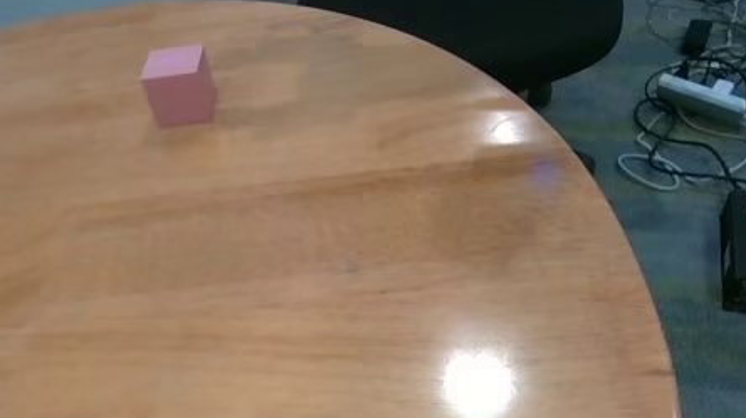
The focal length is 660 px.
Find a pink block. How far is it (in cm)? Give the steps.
Location: (177, 78)
Edge pixels: (173, 47), (184, 124)
Span in pixels = √((184 − 173)² + (124 − 47)²) = 78 px
Physical span ≈ 4.1 cm
Depth = focal length × physical span / span in pixels = 660 × 4.1 / 78 = 34.7 cm
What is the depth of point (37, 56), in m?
0.445
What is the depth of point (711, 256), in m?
1.203
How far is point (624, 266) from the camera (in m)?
0.242
